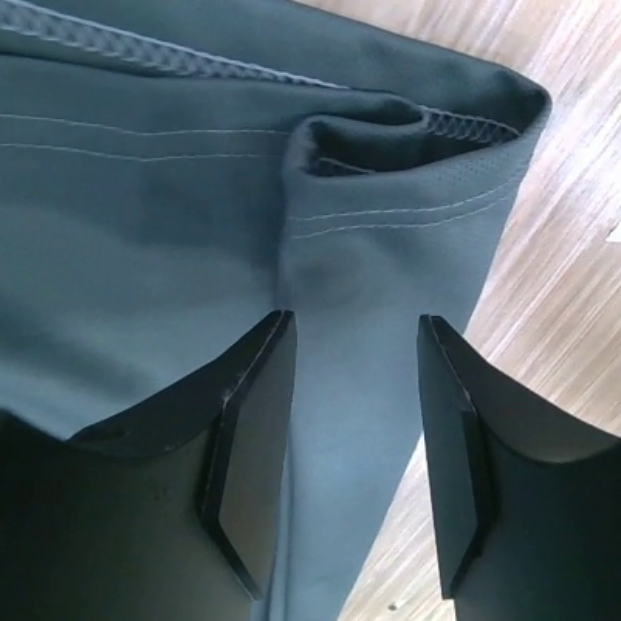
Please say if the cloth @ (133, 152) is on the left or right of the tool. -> Left
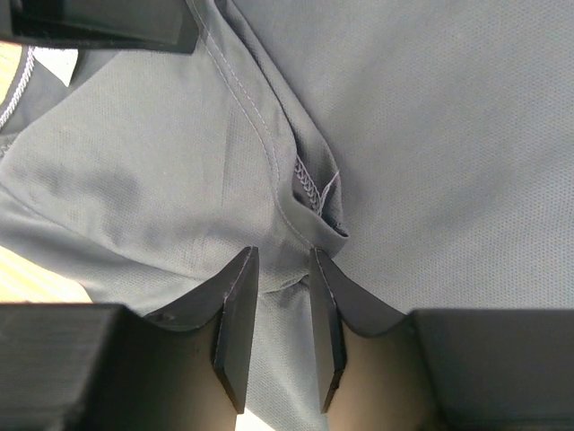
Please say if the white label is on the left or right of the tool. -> Left
